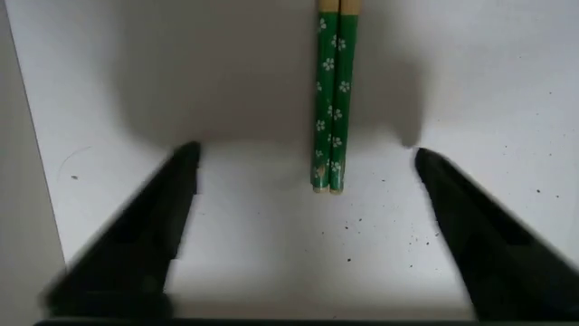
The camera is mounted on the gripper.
(1) How far away from the viewer does the open drawer seen at [507, 81] sit? Answer in a sentence.
Solution: The camera sees the open drawer seen at [507, 81] at a depth of 13.5 centimeters.
(2) Who's closer to the camera, the spot at [489, 160] or the spot at [442, 286]? Answer in a sentence.
Solution: Between the spot at [489, 160] and the spot at [442, 286], the one that comes first in depth is the spot at [489, 160].
(3) Please compute the straight-line distance between the open drawer seen at [507, 81] and the spot at [285, 67]. Answer in a sentence.
Solution: Measured point to point, the open drawer seen at [507, 81] and the spot at [285, 67] are 10.3 centimeters apart.
(4) Looking at this photo, what's the depth of the spot at [360, 96]? Answer in a sentence.
Solution: Looking through the camera, the spot at [360, 96] is about 13.6 centimeters away.
(5) So how much further back is the spot at [380, 303] than the spot at [285, 67], then? Answer in a sentence.
Solution: Along the optical axis, the spot at [380, 303] is offset behind the spot at [285, 67] by 5.9 centimeters.
